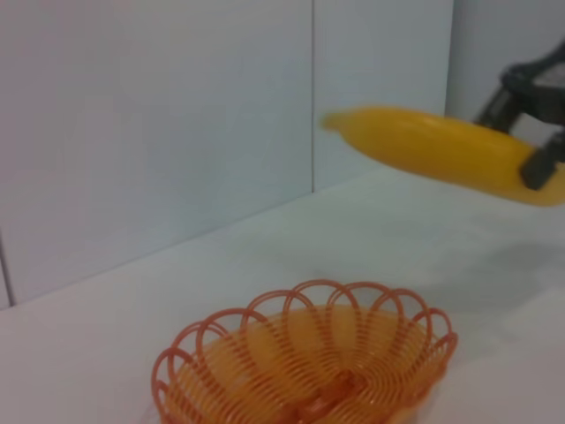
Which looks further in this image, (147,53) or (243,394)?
(147,53)

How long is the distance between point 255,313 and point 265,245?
21.6cm

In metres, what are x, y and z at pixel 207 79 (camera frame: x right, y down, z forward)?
(-0.068, -0.133, 0.527)

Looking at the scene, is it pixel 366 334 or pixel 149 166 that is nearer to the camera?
pixel 366 334

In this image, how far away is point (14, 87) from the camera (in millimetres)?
397

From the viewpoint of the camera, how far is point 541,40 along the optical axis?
0.809m

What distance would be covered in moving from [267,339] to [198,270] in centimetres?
17.9

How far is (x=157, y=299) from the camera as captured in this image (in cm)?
45.0

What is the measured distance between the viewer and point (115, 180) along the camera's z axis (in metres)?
0.480

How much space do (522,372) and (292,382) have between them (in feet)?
0.485

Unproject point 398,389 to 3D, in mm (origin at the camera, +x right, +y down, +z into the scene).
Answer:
(70, 100, 309)

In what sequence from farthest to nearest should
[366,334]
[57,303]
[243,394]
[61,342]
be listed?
[57,303]
[61,342]
[366,334]
[243,394]

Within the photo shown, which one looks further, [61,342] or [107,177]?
[107,177]

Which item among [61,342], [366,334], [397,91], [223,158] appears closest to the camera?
[366,334]

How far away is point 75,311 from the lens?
0.436 metres

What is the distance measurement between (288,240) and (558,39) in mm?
541

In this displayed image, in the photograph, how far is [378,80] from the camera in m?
0.755

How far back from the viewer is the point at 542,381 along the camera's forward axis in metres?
0.335

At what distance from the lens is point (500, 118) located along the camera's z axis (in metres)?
0.365

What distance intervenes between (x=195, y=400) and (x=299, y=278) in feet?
0.661

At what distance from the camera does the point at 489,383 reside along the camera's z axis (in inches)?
13.19

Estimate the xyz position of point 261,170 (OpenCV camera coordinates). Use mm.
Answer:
(-17, -52, 621)

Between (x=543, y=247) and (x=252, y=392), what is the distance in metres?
0.352
